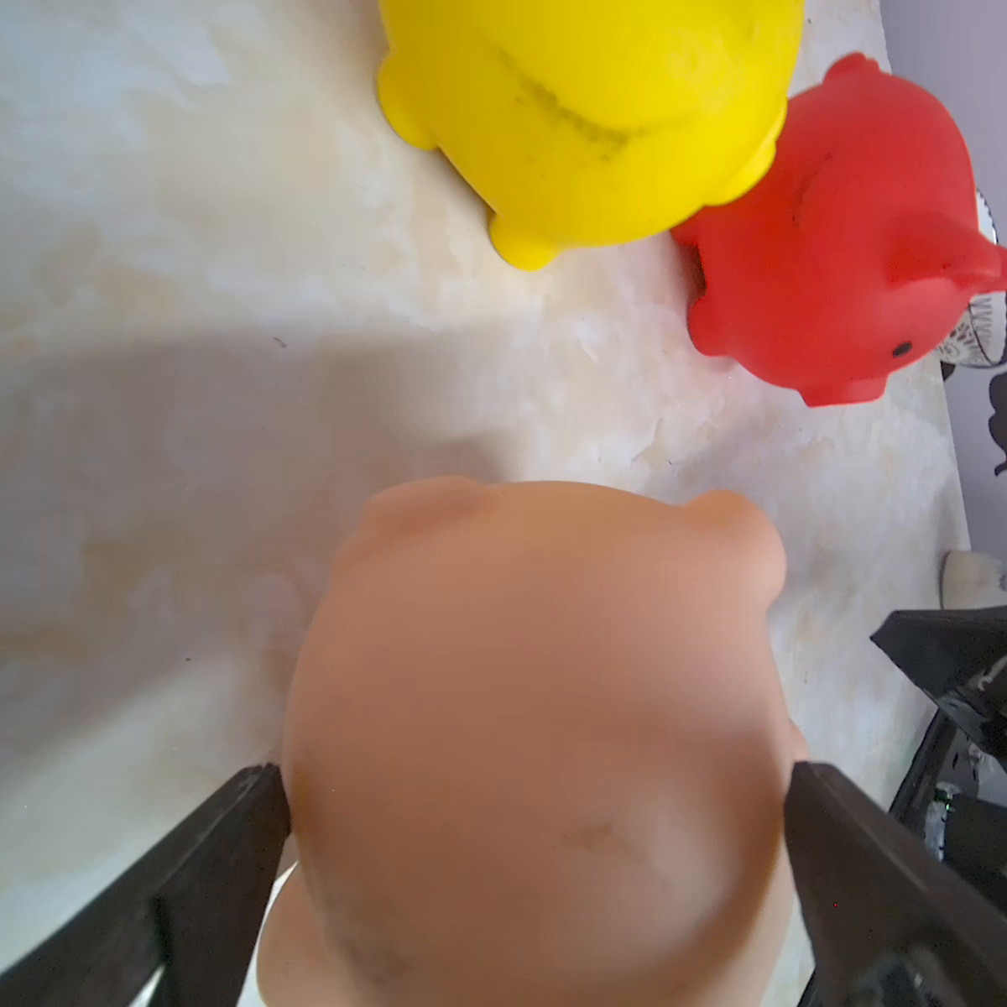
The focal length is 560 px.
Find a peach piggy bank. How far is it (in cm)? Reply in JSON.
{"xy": [554, 799], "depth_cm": 7.9}
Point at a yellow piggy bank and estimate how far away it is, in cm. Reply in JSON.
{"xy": [604, 113], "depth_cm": 12.9}
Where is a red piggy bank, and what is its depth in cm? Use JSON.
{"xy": [851, 260], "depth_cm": 20.0}
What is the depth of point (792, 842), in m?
0.10
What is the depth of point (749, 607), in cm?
10.4
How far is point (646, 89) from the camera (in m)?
0.12
